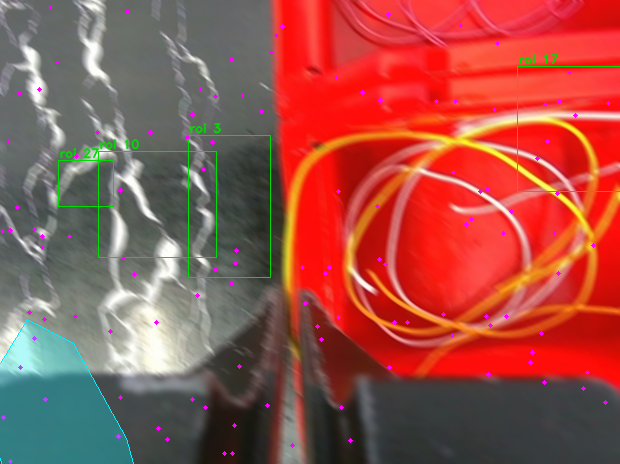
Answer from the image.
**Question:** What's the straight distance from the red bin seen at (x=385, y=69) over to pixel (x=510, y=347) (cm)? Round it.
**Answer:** ~15 cm

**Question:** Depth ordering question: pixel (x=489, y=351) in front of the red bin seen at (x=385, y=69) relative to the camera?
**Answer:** no

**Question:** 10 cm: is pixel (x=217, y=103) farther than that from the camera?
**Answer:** yes

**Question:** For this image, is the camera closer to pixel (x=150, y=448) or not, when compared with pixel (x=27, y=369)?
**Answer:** yes

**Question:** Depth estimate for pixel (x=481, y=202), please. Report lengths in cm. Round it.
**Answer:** ~22 cm

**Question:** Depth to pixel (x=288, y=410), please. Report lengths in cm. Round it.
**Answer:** ~9 cm

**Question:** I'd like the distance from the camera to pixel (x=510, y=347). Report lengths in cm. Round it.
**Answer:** ~22 cm

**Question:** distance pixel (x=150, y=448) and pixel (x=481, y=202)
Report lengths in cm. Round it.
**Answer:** ~21 cm

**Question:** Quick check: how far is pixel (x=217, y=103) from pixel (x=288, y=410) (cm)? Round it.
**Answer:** ~17 cm

